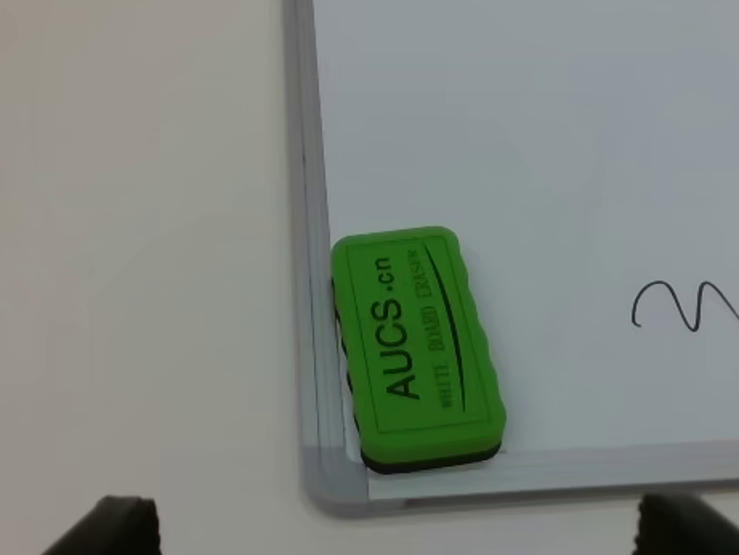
The distance between the camera and the eraser at <412, 347> comes out to 15.9 inches.
A straight line from the eraser at <412, 347> to the spot at <593, 473> would be 3.5 inches long.
The spot at <246, 549> sits 14.9 inches from the camera.
The straight-line distance between the spot at <246, 549> and the spot at <196, 55> is 11.2 inches.
The distance from the camera to the spot at <196, 55> is 21.2 inches.
Measured in 3D, the distance from the spot at <404, 37> to the spot at <343, 393> is 9.1 inches.
Comparing the spot at <593, 473> with the spot at <404, 37>, the object at greater depth is the spot at <404, 37>.
